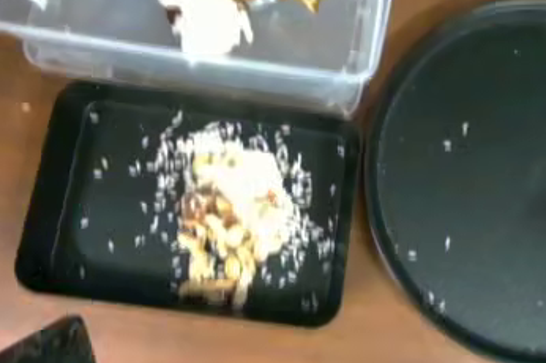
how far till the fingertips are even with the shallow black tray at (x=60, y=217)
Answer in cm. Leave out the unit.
31.7
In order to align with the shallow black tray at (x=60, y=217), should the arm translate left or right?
left
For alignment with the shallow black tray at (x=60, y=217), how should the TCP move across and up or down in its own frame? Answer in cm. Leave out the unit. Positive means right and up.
-25.6, -17.5
